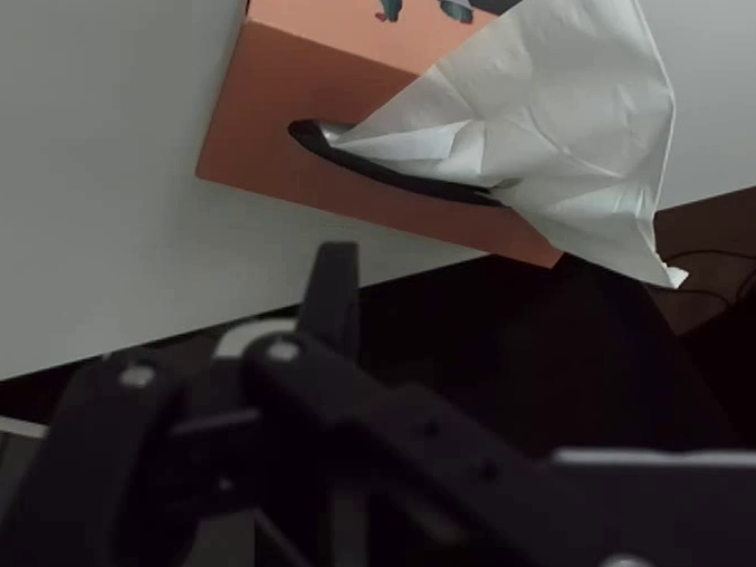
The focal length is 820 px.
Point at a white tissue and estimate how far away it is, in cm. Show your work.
Pixel: (575, 114)
Edges: (466, 40), (632, 278)
Span in pixels = sqrt((632 - 466)^2 + (278 - 40)^2) = 290 px
Real span: about 14.7 cm
Depth = focal length * real span / span in pixels = 820 * 14.7 / 290 = 41.6 cm
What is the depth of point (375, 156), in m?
0.435
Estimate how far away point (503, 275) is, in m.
0.780
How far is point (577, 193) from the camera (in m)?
0.409
